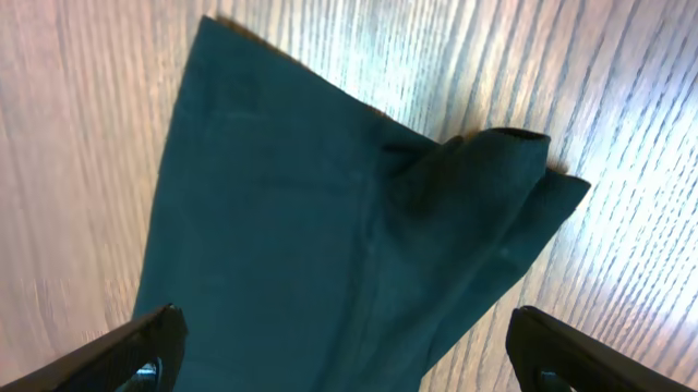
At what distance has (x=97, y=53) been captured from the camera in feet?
0.84

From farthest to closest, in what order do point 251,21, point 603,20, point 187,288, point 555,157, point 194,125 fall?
point 187,288 > point 194,125 > point 251,21 > point 555,157 > point 603,20

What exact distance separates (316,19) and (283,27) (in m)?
0.02

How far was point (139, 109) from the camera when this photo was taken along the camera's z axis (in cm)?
26.1

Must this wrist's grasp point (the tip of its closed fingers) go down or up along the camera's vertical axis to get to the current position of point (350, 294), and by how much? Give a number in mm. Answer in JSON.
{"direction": "down", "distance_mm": 37}

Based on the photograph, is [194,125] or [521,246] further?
[194,125]

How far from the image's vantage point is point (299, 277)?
263 mm

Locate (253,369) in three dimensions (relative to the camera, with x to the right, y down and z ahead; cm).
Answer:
(-8.2, 15.6, 31.4)

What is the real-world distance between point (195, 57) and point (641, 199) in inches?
10.47

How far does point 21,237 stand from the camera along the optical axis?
36.7 cm

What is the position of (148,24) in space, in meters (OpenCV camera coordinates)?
(-0.132, -0.114, 0.235)

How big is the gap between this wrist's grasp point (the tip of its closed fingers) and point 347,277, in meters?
0.16

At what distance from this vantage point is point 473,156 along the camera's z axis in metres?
0.19

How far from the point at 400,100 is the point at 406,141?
0.075 ft

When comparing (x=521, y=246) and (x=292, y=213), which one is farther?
(x=292, y=213)

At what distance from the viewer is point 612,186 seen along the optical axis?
179 millimetres

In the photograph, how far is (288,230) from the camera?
253 millimetres

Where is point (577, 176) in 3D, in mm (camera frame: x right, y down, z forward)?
(120, -9, 183)

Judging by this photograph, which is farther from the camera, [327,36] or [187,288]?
[187,288]

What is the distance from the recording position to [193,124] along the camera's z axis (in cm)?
24.6

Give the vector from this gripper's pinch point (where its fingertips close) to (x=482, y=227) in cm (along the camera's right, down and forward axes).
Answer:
(7.8, -1.6, 10.6)

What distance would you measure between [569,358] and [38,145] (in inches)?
15.96

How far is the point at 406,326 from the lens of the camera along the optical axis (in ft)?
0.81

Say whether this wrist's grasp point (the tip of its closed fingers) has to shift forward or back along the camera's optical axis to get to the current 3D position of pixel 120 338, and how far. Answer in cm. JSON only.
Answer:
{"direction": "back", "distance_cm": 2.4}

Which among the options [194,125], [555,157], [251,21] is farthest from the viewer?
[194,125]

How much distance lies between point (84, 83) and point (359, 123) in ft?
0.73

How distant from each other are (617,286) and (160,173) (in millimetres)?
311
